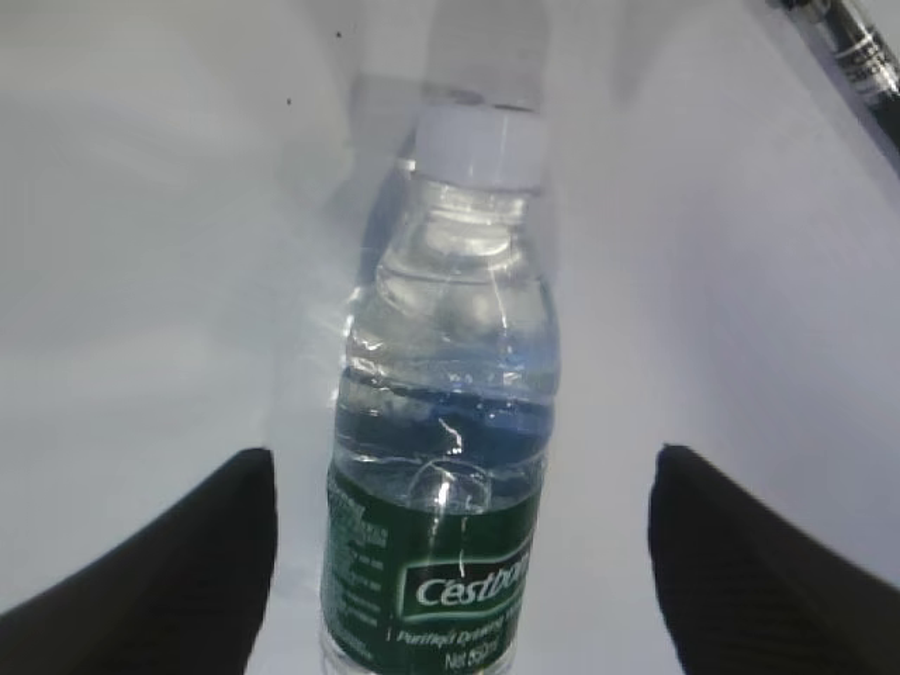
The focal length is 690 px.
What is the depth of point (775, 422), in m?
0.230
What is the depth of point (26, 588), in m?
0.247
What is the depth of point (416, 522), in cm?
17.2
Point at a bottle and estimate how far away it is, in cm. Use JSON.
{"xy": [452, 376], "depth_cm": 16.6}
